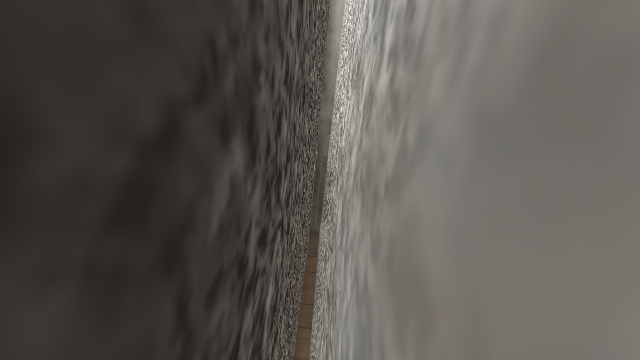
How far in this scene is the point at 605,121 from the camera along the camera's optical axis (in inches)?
1.50

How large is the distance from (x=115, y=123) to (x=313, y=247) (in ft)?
8.45

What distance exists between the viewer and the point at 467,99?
7.7 cm

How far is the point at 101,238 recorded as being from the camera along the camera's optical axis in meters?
0.08

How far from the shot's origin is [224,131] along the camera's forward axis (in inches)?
6.31

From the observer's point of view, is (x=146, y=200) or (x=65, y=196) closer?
(x=65, y=196)

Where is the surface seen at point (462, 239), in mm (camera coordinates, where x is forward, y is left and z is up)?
(72, -38, -16)

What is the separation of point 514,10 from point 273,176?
29.9 cm

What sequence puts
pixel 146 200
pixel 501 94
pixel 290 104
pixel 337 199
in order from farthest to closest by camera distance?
pixel 337 199
pixel 290 104
pixel 146 200
pixel 501 94

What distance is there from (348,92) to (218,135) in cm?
46.5

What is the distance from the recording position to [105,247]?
7.8 cm

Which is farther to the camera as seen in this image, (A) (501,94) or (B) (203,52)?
(B) (203,52)

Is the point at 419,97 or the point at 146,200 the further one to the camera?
the point at 419,97

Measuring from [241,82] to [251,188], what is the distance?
0.303 ft

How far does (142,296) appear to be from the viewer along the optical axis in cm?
9.7

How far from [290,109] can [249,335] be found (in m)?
0.32

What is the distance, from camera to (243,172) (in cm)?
20.8

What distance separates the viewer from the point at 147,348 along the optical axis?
10.4cm

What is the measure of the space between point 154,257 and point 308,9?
58.3cm

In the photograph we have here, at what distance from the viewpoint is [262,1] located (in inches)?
8.35

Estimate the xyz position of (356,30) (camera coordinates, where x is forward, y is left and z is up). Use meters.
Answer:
(0.522, -0.071, 0.292)

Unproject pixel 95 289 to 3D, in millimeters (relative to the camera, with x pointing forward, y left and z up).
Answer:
(76, 64, -31)

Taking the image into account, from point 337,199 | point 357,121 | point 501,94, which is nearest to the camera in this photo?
point 501,94
